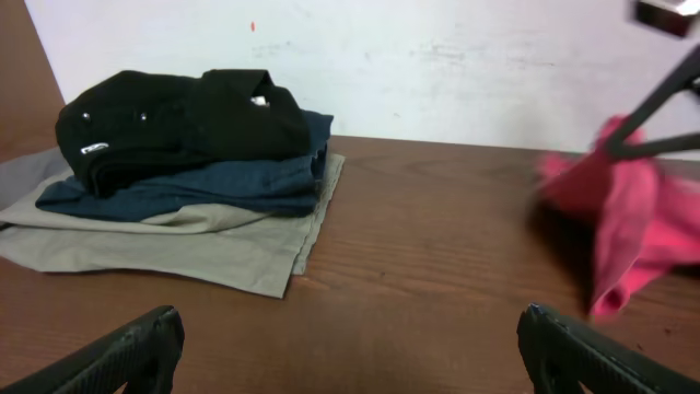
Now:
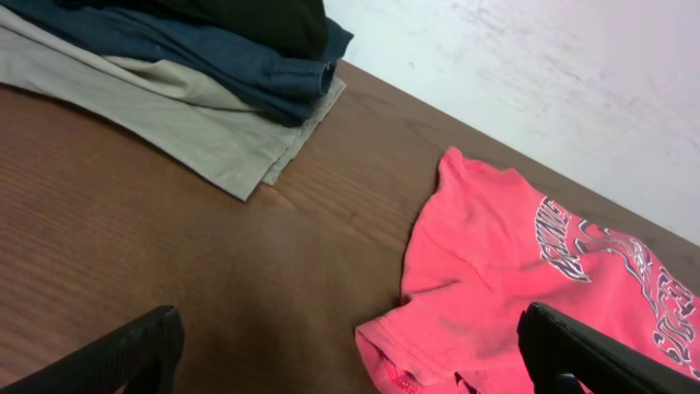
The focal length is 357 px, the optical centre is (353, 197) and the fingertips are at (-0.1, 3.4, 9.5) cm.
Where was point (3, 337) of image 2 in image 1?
out of view
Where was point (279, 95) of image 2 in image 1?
[283, 196]
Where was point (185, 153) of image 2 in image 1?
[221, 275]
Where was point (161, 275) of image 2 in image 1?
[228, 389]
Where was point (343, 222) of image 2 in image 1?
[375, 284]
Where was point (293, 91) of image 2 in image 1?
[292, 189]
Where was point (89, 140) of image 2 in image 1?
[146, 293]
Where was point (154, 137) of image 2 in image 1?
[193, 271]
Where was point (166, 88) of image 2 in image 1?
[192, 226]
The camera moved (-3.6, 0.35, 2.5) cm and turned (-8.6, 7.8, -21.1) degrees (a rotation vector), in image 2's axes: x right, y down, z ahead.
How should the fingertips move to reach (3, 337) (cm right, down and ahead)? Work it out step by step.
In image 1: out of view, so can't triangulate
Depth ≈ 16.0 cm
Right of the camera ≈ -15.8 cm
Down from the camera ≈ 6.4 cm
Offset = (right, down, depth) - fingertips = (-15.8, 6.4, 16.0) - (-0.1, 3.4, 9.5) = (-15.7, 3.0, 6.5) cm
Would closing now pinch that exact spot? no
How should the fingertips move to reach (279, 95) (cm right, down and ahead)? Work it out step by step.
In image 1: (283, 196)
Lens distortion: small
With the camera's turn undone = (283, 196) rotated by (8.6, -7.8, 21.1) degrees = (246, 106)
Shift in x = 246 - 279 = -33 px
Pixels from centre = 246 - 353 = -107 px
Depth = (focal length * move right - pixels from centre * move ahead) / shift = (357 * (-3.6) - (-107) * 2.5) / (-33) = (-1285.2 - (-267.5)) / (-33) = -1017.7 / (-33) = 30.8 cm
Right of the camera = (x - centre x) * depth / focal length = (279 - 353) * 30.8 / 357 = -6.4 cm
Down from the camera = (y - centre y) * depth / focal length = (95 - 197) * 30.8 / 357 = -8.8 cm
Offset = (right, down, depth) - fingertips = (-6.4, -8.8, 30.8) - (-0.1, 3.4, 9.5) = (-6.3, -12.2, 21.3) cm
Would closing now pinch that exact spot? no
